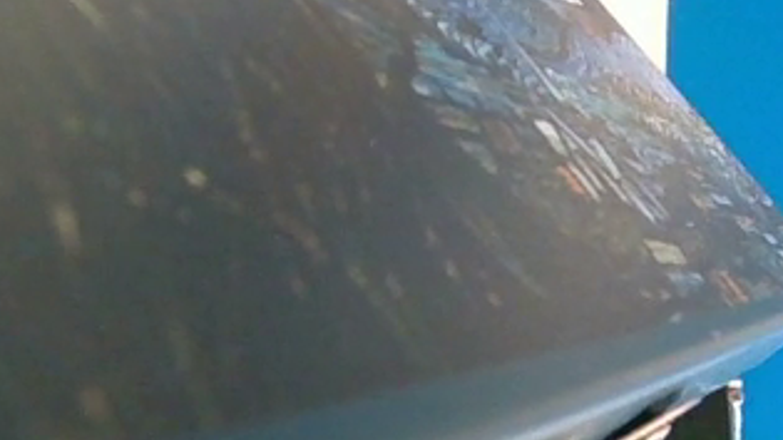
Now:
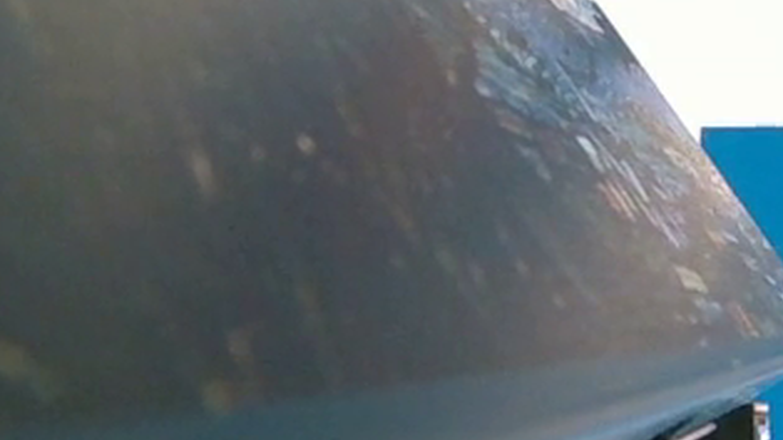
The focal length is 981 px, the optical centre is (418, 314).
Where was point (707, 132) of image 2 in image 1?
out of view
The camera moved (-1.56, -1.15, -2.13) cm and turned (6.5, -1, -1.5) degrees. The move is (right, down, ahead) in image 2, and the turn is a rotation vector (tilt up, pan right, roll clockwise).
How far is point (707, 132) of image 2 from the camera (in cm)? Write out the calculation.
In image 1: out of view, so can't triangulate
Depth ≈ 66.6 cm
